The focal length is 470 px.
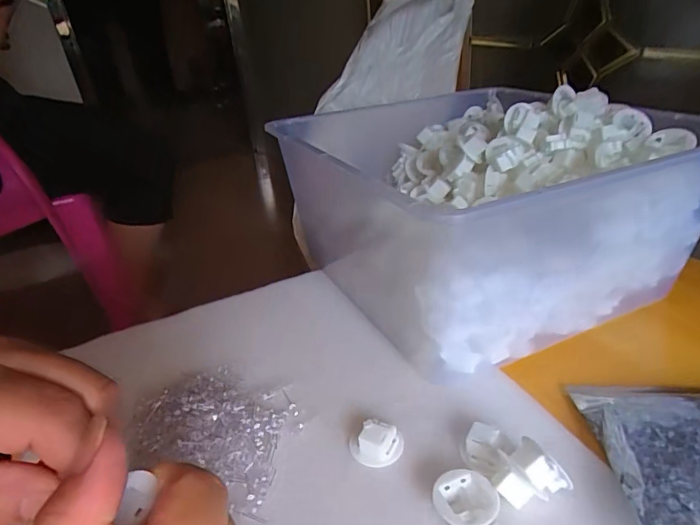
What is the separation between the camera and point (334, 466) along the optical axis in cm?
28.4

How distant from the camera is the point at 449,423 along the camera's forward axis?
300 mm

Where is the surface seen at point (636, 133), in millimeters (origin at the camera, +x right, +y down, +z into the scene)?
(247, -111, 409)

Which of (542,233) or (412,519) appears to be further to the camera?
(542,233)

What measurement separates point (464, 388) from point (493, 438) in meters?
0.051

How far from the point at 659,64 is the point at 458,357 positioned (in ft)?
2.731

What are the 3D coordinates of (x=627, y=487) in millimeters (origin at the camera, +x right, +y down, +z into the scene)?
(144, 117, 245)

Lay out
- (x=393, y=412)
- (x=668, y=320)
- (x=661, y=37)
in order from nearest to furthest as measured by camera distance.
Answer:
(x=393, y=412) < (x=668, y=320) < (x=661, y=37)

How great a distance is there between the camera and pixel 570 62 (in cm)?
91.3

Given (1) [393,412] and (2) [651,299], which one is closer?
(1) [393,412]

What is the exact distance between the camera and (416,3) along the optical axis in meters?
0.724

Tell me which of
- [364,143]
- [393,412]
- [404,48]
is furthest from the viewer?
[404,48]

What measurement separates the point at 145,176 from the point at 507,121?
91.9 cm

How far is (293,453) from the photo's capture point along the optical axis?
0.291 meters

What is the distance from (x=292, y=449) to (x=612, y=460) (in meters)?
0.185

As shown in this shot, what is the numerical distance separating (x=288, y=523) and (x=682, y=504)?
20.0cm

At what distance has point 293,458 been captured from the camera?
11.32 inches

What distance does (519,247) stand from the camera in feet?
0.930

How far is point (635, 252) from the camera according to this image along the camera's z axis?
1.130 feet

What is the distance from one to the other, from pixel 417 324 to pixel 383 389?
0.052 m

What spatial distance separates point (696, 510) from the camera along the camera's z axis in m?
0.230

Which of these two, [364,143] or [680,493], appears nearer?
[680,493]

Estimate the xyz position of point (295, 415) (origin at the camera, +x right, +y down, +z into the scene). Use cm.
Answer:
(-3.6, 10.3, 31.6)
